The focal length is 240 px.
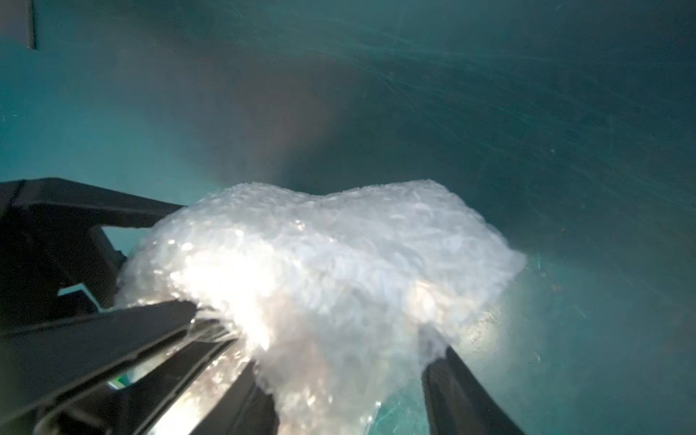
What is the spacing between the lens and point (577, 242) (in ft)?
0.37

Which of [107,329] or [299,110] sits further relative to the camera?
[299,110]

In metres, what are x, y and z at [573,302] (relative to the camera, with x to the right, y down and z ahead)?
(0.111, 0.041, 0.119)

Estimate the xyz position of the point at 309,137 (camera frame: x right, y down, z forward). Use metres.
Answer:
(-0.023, -0.043, 0.151)

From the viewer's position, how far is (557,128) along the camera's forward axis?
109 mm

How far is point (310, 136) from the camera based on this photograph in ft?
0.49

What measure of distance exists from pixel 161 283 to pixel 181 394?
0.140 feet

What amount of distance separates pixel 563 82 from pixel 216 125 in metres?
0.20

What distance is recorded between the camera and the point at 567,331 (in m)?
0.12

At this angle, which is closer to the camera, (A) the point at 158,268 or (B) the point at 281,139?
(A) the point at 158,268

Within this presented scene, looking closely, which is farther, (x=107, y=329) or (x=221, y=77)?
(x=221, y=77)

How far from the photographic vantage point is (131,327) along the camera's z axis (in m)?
0.08

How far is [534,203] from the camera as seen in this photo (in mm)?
117

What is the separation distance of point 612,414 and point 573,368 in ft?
0.09

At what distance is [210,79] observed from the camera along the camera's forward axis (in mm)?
168

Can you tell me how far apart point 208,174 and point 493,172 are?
18.7 cm

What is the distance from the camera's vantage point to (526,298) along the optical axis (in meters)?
0.13
